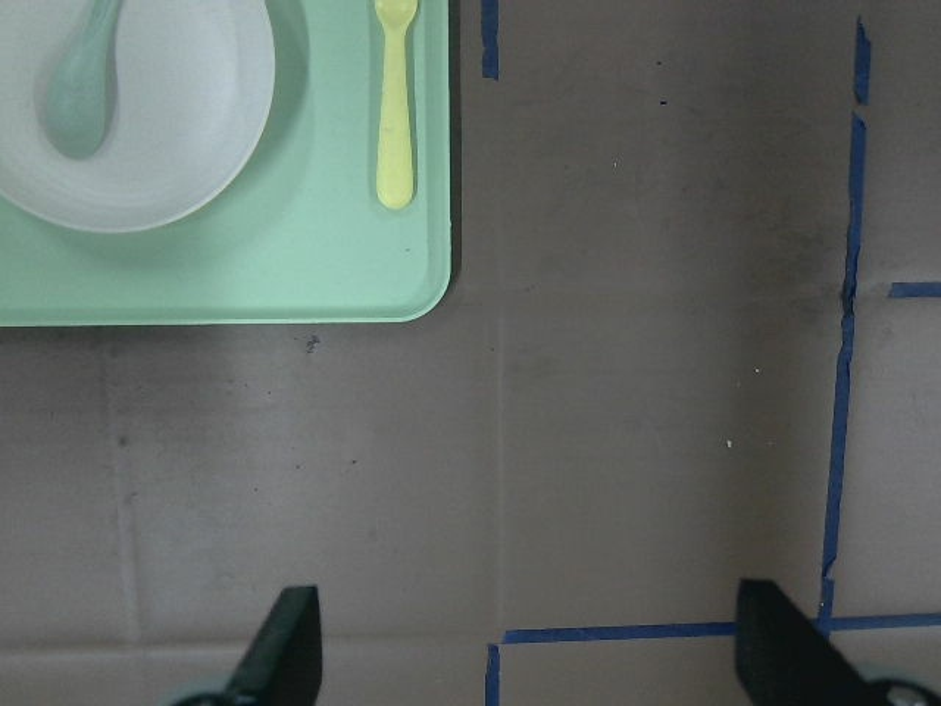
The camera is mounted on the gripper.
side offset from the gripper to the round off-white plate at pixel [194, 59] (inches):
left: 7.1
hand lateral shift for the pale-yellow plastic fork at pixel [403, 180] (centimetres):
left: 5.8
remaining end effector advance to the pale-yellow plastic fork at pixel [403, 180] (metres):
0.276
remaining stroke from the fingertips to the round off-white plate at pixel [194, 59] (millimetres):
266
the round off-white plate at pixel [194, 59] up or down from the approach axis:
up
